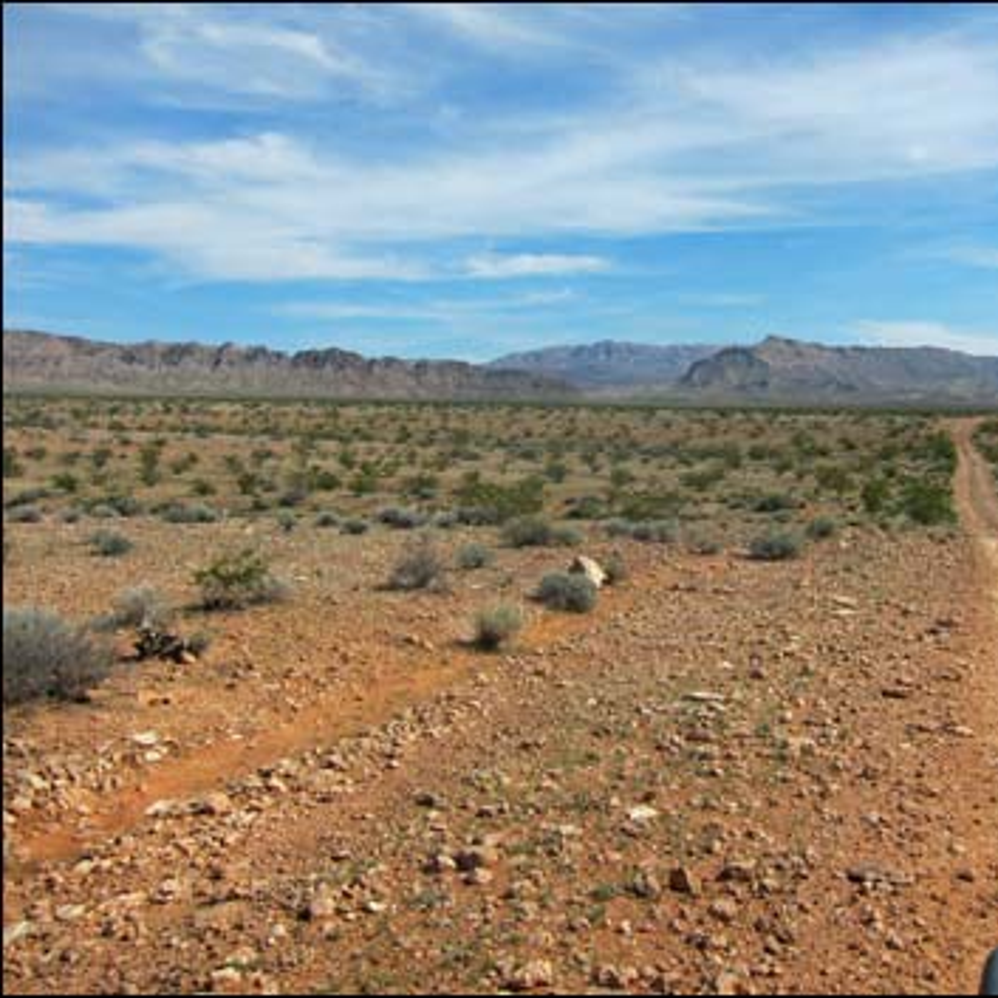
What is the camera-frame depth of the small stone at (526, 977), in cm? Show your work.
Opposite edges: (505, 979), (554, 972)
Actual span parallel to the image plane ≈ 22.4 cm
Span in pixels = √((554 - 505)² + (979 - 972)²) = 49 px
Focal length ≈ 1130 px
Distance = focal length × actual span / span in pixels = 1130 × 22.4 / 49 = 516.6 cm
